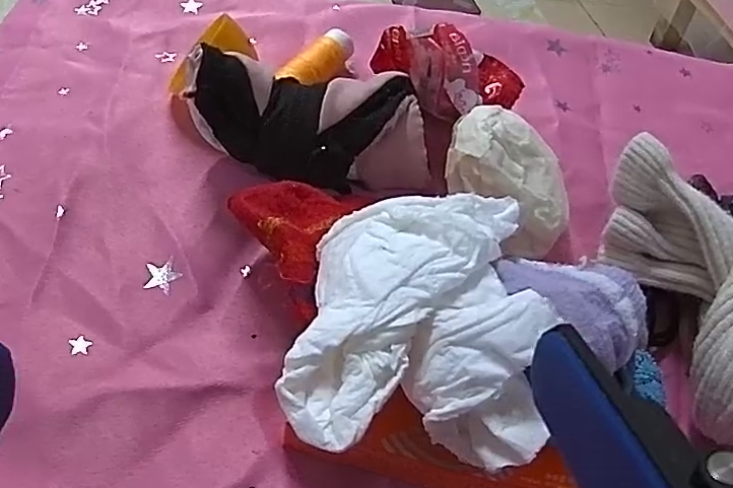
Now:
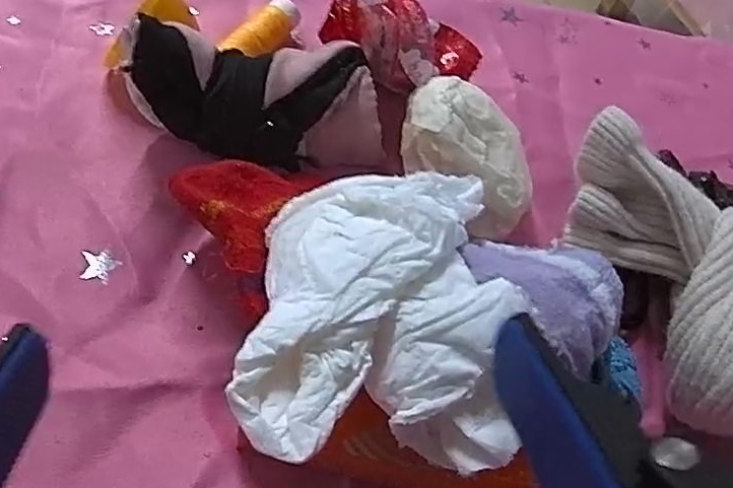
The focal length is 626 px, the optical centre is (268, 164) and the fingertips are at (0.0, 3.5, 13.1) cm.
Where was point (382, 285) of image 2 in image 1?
[420, 294]
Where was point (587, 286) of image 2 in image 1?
[611, 300]
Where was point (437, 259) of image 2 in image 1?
[471, 272]
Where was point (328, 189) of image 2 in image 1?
[374, 208]
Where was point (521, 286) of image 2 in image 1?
[548, 298]
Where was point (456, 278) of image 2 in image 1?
[489, 290]
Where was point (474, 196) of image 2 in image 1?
[510, 216]
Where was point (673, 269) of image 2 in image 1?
[701, 288]
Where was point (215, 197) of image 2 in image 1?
[272, 214]
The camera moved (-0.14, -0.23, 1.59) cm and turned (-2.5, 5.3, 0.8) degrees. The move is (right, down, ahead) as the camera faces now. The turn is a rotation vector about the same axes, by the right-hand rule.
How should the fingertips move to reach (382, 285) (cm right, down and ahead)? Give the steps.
Same point in image 1: (420, 294)
Lens distortion: small
Without the rotation = (420, 294) rotated by (2.5, -5.3, -0.8) degrees = (360, 262)
Shift in y = 262 - 285 = -23 px
Pixels from centre = 262 - 164 = 98 px
Depth = (focal length * move down - pixels from centre * move ahead) / shift = (626 * (-0.23) - 98 * 1.59) / (-23) = (-143.98 - 155.82) / (-23) = -299.8 / (-23) = 13.0 cm
Right of the camera = (x - centre x) * depth / focal length = (382 - 268) * 13.0 / 626 = 2.4 cm
Down from the camera = (y - centre y) * depth / focal length = (285 - 164) * 13.0 / 626 = 2.5 cm
From the fingertips = (right, down, depth) - fingertips = (2.4, 2.5, 13.0) - (0.0, 3.5, 13.1) = (2.4, -1.0, -0.1) cm
Would the fingertips close on that exact spot? maybe
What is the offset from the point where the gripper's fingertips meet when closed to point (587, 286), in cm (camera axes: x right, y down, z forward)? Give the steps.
Same point in image 1: (611, 300)
Lens distortion: too large to triangulate
Depth ~ 13.7 cm
Right of the camera ~ 7.8 cm
Down from the camera ~ 3.0 cm
From the fingertips = (right, down, depth) - fingertips = (7.8, 3.0, 13.7) - (0.0, 3.5, 13.1) = (7.8, -0.5, 0.6) cm
Would the fingertips close on that exact spot? no
